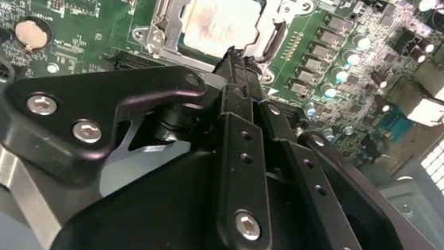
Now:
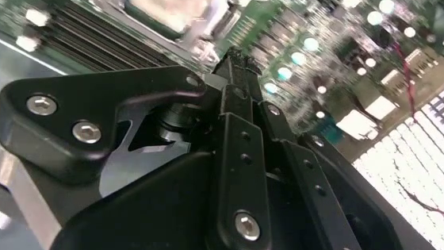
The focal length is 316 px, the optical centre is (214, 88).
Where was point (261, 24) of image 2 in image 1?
[310, 35]
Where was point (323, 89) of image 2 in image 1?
[384, 83]
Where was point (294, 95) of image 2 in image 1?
[355, 94]
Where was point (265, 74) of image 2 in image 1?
[323, 80]
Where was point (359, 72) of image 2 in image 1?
[419, 60]
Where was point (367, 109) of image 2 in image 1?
[435, 94]
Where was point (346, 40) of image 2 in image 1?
[399, 31]
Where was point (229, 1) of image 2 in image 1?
[275, 22]
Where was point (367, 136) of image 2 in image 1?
[441, 121]
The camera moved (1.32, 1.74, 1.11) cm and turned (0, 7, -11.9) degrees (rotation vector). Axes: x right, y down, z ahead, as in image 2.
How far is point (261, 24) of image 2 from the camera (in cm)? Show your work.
In image 1: (310, 35)
Lens distortion: small
Corrected for the turn = (310, 35) rotated by (0, -7, 11.9) degrees = (278, 53)
Parallax in y = 53 - 24 = 29 px
Pixels from centre = 53 - 88 = -35 px
Depth = (focal length * move down - pixels from centre * move ahead) / parallax = (316 * 1.74 - (-35) * 1.11) / 29 = (549.84 - (-38.85)) / 29 = 588.69 / 29 = 20.3 cm
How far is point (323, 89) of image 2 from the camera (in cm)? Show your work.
In image 1: (384, 83)
Lens distortion: small
Corrected for the turn = (384, 83) rotated by (0, -7, 11.9) degrees = (335, 113)
Parallax in y = 113 - 89 = 24 px
Pixels from centre = 113 - 88 = 25 px
Depth = (focal length * move down - pixels from centre * move ahead) / parallax = (316 * 1.74 - 25 * 1.11) / 24 = (549.84 - 27.75) / 24 = 522.09 / 24 = 21.8 cm
